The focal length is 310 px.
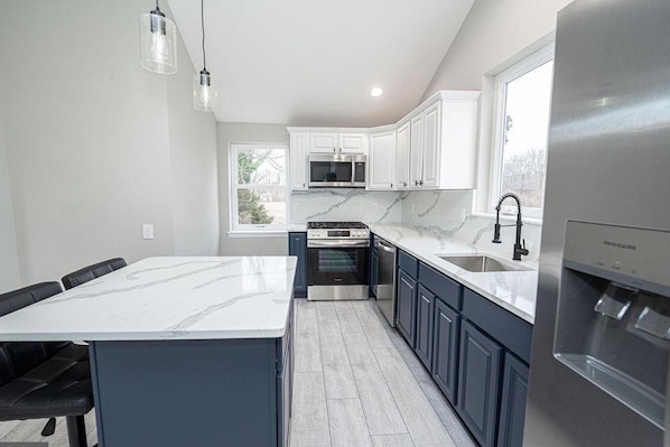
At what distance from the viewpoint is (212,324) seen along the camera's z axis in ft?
3.45

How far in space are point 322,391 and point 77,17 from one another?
11.0 ft

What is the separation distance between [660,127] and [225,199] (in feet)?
14.6

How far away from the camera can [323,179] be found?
13.0ft

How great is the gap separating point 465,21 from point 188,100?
9.11ft

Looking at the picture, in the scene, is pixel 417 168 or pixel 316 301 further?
pixel 316 301

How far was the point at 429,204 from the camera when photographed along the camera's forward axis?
3.63 metres

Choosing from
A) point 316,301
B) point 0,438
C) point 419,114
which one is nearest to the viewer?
point 0,438

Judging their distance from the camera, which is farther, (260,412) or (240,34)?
(240,34)

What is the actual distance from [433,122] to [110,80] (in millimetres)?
2699

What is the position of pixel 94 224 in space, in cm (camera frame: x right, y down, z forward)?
(-201, 1, 259)

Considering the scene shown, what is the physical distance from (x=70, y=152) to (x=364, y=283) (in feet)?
10.2

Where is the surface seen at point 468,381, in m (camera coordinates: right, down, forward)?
(0.70, 0.83, 1.64)

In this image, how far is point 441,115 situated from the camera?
8.77ft

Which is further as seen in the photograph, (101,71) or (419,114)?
(419,114)

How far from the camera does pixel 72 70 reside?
8.01 ft

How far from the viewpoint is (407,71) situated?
3.63m

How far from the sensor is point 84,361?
1.37m

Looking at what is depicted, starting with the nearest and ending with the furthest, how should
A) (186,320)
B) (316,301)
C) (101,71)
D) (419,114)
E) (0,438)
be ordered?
(186,320) < (0,438) < (101,71) < (419,114) < (316,301)

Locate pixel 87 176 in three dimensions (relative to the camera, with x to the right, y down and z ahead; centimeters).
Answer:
(-203, -38, 254)

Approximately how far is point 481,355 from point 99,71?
3312 millimetres

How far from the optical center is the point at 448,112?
267cm

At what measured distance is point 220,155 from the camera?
4.38 meters
